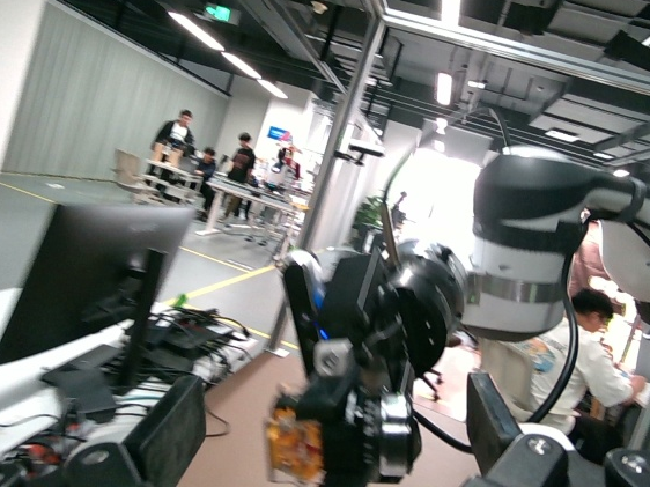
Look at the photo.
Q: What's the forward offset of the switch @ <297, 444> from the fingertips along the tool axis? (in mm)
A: Around 72 mm
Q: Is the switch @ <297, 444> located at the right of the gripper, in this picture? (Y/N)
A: N
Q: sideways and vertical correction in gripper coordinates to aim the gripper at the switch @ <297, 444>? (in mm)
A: 28 mm to the left / 70 mm down
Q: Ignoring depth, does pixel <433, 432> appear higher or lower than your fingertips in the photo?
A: Lower
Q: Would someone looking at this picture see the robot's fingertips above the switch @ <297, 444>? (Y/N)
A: Y
